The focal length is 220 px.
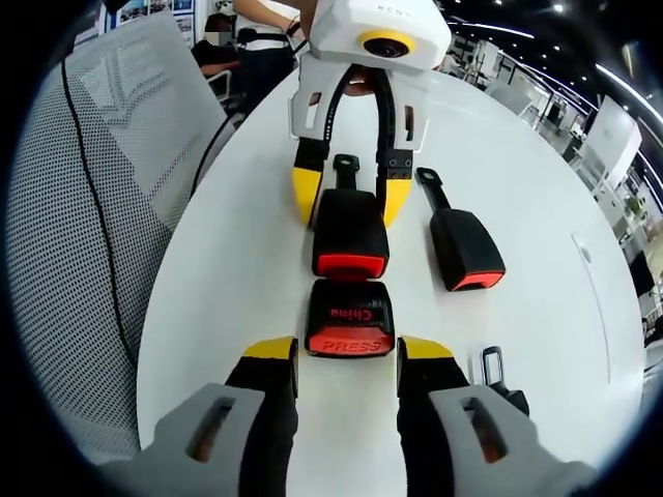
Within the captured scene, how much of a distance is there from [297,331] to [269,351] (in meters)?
0.046

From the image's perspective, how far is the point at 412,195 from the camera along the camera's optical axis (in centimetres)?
22.0

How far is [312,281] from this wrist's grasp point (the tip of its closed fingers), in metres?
0.052

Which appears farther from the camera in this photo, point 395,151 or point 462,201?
point 462,201

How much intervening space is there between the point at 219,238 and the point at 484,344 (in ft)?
0.773

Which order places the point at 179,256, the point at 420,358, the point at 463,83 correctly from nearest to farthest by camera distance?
the point at 420,358 → the point at 179,256 → the point at 463,83

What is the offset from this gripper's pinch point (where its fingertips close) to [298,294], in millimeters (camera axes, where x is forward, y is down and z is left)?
(22, -28, 31)

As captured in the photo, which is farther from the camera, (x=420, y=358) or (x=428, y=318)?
(x=428, y=318)

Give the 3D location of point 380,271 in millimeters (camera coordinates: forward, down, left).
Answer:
(146, 17, -29)

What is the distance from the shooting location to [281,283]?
15.1cm

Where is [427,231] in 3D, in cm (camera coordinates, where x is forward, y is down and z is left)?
(19.2, -1.4, -8.3)

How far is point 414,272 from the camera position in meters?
0.167

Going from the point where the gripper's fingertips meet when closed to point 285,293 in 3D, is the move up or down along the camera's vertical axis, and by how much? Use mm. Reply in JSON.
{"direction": "up", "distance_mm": 29}

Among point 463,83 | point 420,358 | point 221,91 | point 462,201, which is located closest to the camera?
point 420,358

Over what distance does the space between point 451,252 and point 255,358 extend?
0.150m

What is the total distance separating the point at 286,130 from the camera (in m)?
0.280

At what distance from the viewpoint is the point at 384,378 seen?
11.9 cm

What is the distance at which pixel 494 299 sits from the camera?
15.7 centimetres

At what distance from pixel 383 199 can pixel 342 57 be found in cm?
11.2

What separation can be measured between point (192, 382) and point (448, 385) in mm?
147

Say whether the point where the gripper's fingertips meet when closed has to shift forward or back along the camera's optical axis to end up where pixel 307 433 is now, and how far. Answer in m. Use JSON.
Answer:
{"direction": "back", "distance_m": 0.031}

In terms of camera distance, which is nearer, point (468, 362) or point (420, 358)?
point (420, 358)

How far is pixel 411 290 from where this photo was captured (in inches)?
6.21

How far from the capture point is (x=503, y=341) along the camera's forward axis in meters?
0.135

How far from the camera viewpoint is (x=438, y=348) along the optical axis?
86 millimetres

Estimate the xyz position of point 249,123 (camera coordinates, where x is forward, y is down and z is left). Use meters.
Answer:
(0.293, -0.197, 0.143)

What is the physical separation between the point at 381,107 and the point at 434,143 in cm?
20.0
